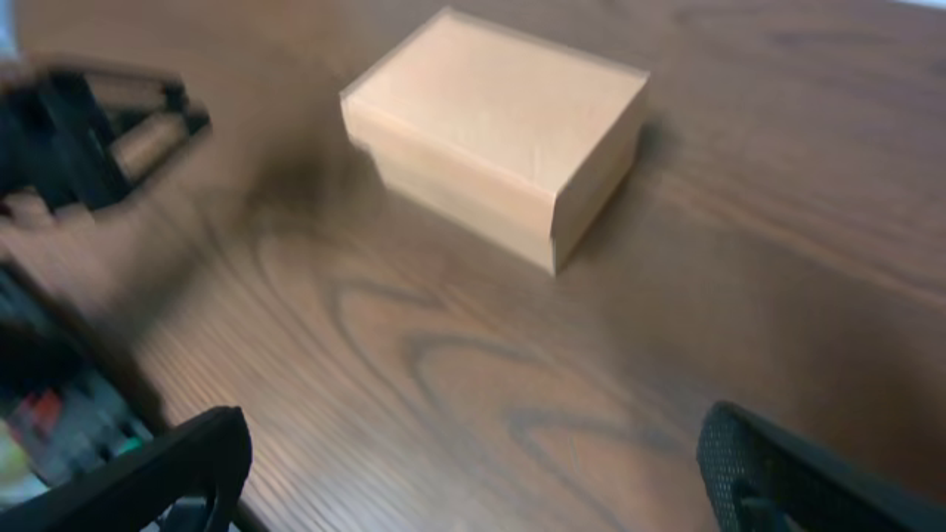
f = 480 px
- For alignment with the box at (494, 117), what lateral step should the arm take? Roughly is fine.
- Right: 16 millimetres.
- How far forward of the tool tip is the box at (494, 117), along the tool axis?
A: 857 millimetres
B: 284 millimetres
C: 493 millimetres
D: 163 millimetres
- B
